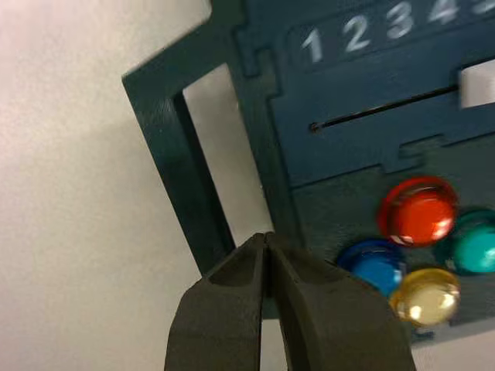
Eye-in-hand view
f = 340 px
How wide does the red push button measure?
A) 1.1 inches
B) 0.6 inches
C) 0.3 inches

A)

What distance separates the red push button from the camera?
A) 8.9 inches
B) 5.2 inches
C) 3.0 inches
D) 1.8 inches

B)

